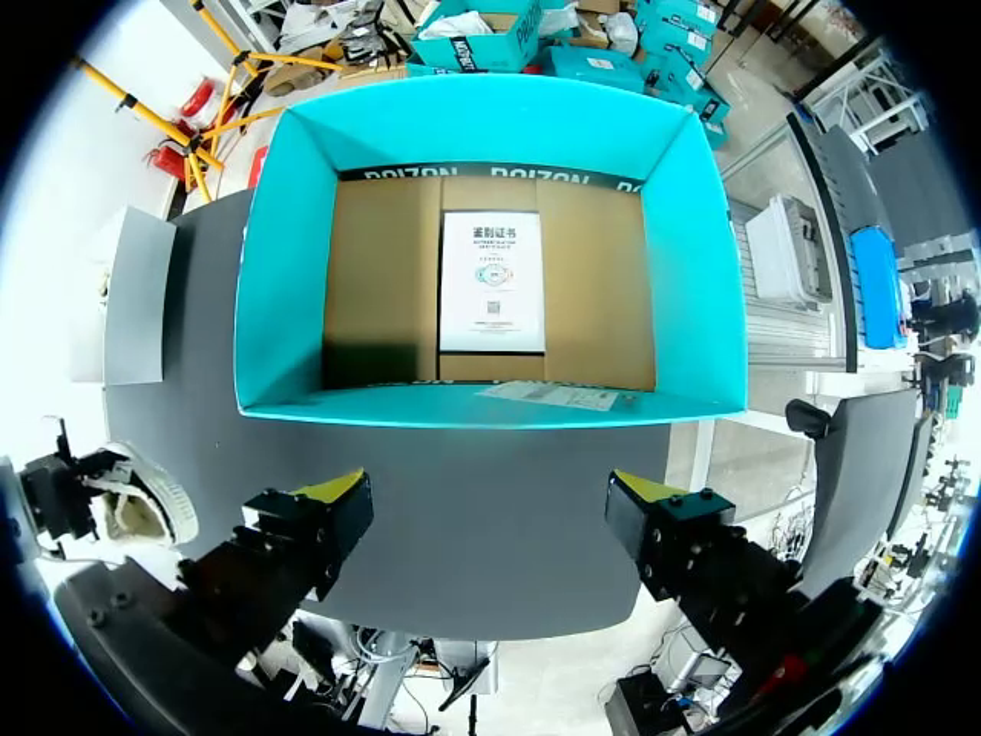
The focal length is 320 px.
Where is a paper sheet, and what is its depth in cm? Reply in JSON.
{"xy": [492, 278], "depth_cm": 34.7}
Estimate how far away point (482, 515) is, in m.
0.35
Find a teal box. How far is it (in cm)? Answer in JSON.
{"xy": [275, 290], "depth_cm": 23.7}
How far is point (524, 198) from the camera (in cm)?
34.5
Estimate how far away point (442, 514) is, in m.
0.35
